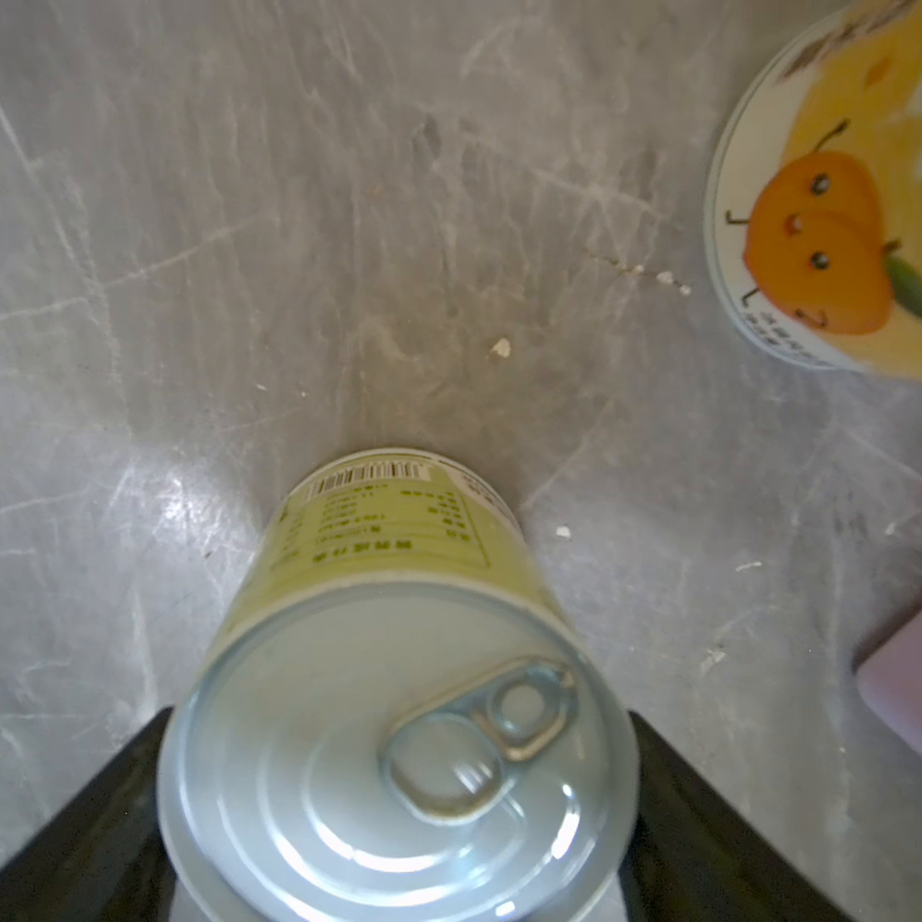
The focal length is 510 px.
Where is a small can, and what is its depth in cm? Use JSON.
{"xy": [485, 798], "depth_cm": 7.2}
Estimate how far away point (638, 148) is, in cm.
11.8
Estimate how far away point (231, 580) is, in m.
0.142
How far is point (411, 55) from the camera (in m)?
0.113
